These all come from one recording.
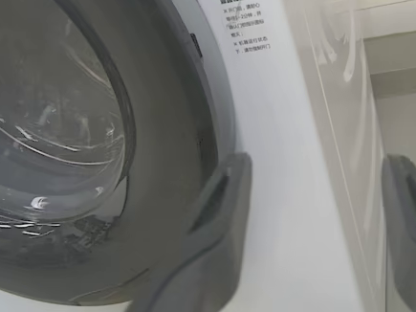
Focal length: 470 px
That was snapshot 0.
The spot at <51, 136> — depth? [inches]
about 21.5 inches
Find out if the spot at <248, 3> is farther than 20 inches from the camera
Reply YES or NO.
NO
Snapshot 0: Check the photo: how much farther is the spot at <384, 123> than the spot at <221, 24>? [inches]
about 27.6 inches
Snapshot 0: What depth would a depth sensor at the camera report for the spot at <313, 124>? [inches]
about 15.2 inches
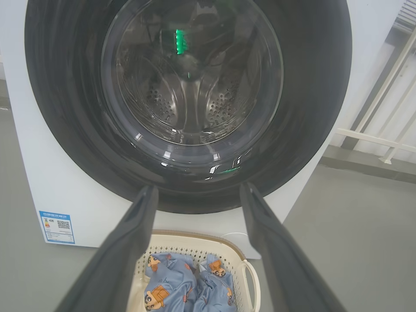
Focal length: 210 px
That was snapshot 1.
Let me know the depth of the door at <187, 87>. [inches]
about 15.8 inches
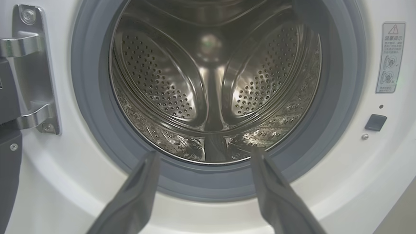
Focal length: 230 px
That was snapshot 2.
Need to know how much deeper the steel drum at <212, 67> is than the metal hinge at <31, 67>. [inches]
about 14.2 inches
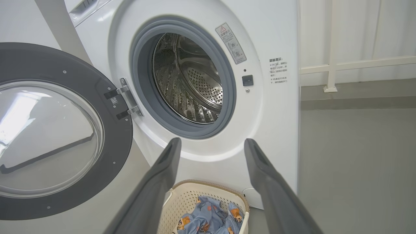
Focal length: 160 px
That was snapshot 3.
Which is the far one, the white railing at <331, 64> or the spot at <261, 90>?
the white railing at <331, 64>
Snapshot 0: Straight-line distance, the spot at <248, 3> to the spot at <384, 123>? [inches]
about 32.1 inches
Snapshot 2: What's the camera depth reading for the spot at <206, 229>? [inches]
about 14.6 inches
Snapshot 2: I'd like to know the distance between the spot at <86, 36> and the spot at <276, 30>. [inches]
about 17.5 inches
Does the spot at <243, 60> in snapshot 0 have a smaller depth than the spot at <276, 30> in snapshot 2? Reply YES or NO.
YES
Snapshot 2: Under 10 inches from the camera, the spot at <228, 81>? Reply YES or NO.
NO
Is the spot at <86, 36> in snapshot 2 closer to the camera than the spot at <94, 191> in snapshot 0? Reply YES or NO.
YES
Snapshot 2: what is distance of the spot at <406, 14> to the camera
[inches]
about 9.4 inches
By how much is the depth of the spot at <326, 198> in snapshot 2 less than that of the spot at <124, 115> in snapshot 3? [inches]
7.5 inches
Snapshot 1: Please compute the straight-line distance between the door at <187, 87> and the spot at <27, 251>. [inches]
about 22.3 inches
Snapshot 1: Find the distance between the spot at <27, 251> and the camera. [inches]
about 19.9 inches
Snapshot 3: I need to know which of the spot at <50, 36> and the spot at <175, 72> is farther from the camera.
the spot at <50, 36>
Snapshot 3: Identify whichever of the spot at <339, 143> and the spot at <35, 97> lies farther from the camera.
the spot at <339, 143>
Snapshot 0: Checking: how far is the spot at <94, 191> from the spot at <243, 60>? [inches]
about 9.5 inches
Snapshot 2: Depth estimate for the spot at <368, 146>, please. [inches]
about 12.2 inches
